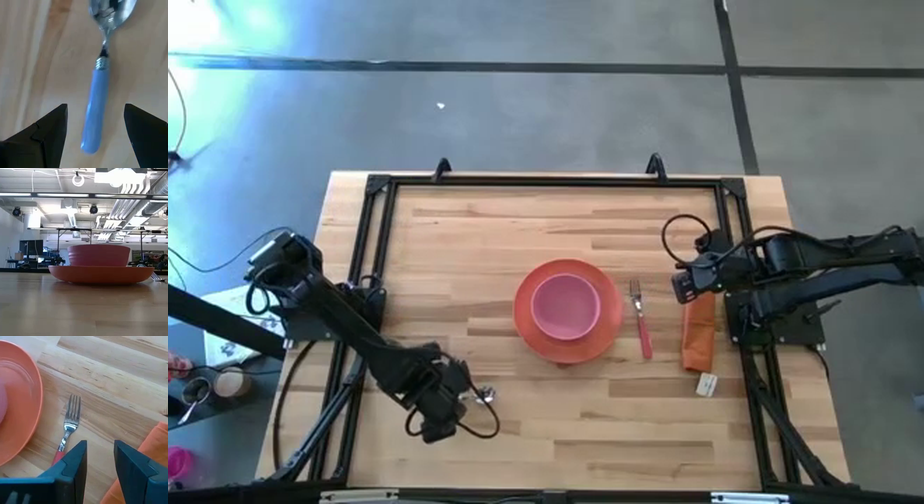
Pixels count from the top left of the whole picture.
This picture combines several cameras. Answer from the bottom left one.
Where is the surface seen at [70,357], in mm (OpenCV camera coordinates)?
(-27, -124, 302)

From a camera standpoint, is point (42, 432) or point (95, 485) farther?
point (42, 432)

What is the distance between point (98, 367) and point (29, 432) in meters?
0.177

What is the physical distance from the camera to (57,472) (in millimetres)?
62

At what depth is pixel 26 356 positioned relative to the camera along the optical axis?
28.8cm

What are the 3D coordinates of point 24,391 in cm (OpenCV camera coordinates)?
(-11.7, -5.6, 30.1)

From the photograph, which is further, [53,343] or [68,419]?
[53,343]

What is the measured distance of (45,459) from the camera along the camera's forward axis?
0.923ft

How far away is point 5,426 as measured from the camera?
11.75 inches

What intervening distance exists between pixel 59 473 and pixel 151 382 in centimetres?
25.3

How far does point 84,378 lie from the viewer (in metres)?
0.289

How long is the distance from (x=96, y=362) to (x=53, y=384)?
9.4 cm

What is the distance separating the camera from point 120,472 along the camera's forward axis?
3.58 inches

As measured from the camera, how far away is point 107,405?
0.272 meters

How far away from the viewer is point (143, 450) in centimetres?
23.0

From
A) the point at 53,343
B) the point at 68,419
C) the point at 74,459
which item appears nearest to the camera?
the point at 74,459
